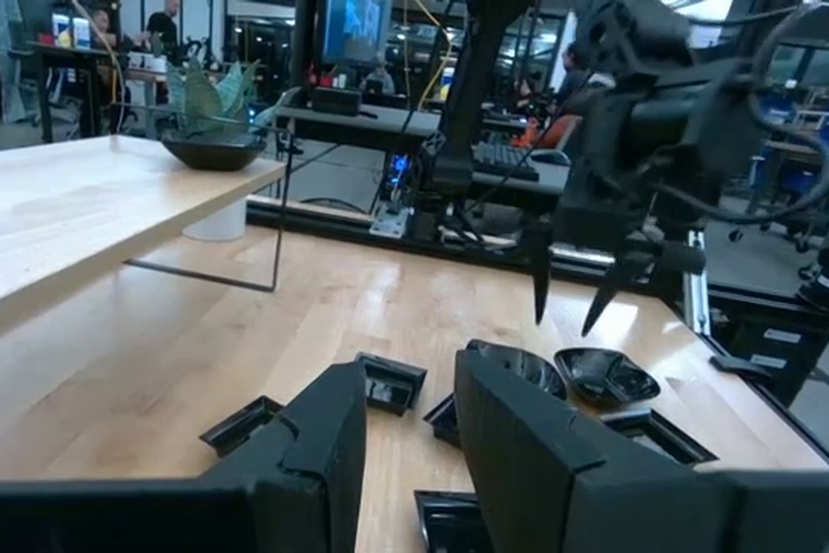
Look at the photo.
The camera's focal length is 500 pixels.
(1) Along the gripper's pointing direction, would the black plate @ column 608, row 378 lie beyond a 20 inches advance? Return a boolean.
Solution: false
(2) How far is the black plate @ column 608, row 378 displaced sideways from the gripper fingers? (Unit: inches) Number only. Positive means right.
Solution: 8.5
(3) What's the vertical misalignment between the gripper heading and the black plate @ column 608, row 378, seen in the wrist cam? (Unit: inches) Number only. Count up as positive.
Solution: -7.0
